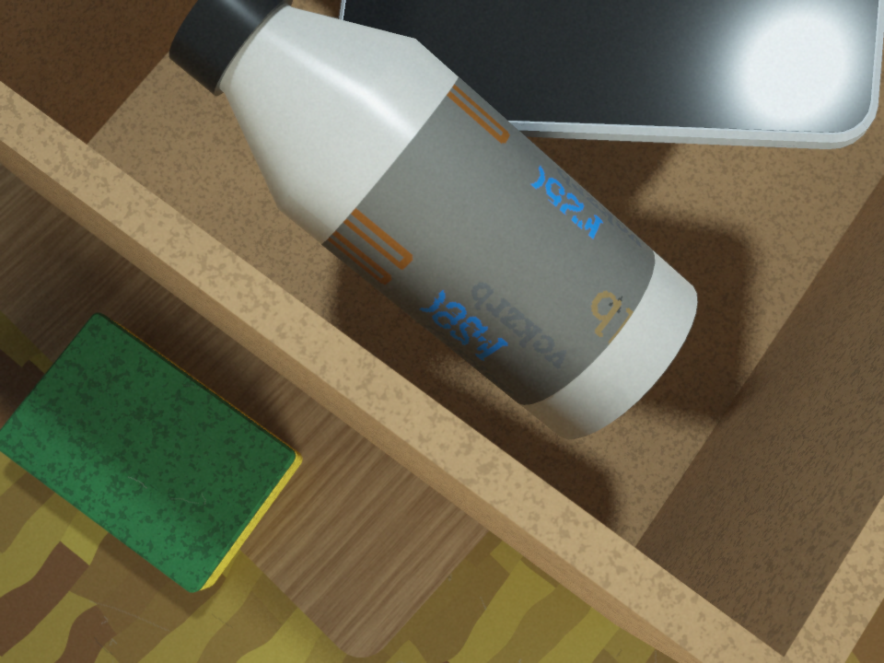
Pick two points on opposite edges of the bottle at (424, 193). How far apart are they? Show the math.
Actual size: about 5.1 cm
Edge pixels: (355, 272), (497, 111)
Apparent size = sqrt((497 - 355)^2 + (272 - 111)^2) = 215 px
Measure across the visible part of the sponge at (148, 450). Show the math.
Actual size: about 9.7 cm
Edge pixels: (45, 374), (252, 528)
Apparent size = sqrt((252 - 45)^2 + (528 - 374)^2) = 258 px
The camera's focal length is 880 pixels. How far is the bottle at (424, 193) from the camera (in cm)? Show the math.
Distance from the camera = focal length * actual size / apparent size = 880 * 5.1 / 215 = 20.9 cm
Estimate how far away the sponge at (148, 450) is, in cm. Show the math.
Distance from the camera = focal length * actual size / apparent size = 880 * 9.7 / 258 = 33.1 cm
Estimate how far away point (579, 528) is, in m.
0.180
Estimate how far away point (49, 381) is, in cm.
32.7
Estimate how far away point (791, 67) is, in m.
0.218
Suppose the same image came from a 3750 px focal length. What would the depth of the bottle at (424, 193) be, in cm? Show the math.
Distance from the camera = focal length * actual size / apparent size = 3750 * 5.1 / 215 = 89.0 cm
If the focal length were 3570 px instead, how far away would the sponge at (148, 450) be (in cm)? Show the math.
Distance from the camera = focal length * actual size / apparent size = 3570 * 9.7 / 258 = 134.2 cm
